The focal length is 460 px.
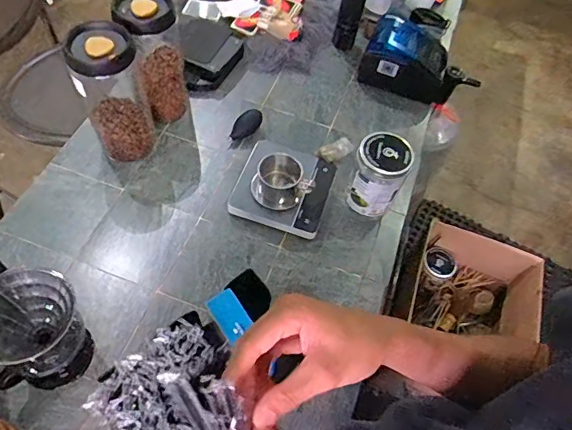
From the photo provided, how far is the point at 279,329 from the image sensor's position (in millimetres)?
357

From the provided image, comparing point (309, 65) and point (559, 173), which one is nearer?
point (309, 65)

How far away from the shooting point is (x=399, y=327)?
1.321ft

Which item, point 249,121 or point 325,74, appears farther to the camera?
point 325,74

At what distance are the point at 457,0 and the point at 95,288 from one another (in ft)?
3.810

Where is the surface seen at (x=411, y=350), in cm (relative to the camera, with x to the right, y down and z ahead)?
(10.9, 11.8, 39.7)

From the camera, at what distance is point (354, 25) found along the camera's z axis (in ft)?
3.397

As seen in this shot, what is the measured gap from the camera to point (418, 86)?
1.008m

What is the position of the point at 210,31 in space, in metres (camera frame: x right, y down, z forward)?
(-0.168, -0.407, 1.009)

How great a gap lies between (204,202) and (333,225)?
23.4cm

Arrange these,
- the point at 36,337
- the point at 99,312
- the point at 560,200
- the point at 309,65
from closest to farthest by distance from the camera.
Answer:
the point at 36,337, the point at 99,312, the point at 309,65, the point at 560,200

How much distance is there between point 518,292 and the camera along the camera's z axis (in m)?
1.329

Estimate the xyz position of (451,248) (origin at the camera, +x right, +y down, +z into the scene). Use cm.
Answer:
(46.9, 9.6, 129.5)

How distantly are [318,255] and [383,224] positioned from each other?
14.0cm

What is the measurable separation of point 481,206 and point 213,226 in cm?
173.1

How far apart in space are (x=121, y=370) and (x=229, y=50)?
73.4 cm

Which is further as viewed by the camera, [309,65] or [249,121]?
[309,65]

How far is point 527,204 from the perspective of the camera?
87.61 inches

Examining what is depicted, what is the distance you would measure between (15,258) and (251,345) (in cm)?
54.5

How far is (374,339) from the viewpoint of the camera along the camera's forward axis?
377mm

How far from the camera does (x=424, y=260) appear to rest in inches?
50.22

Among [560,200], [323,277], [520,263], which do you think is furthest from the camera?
[560,200]

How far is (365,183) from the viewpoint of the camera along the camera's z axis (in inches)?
29.89
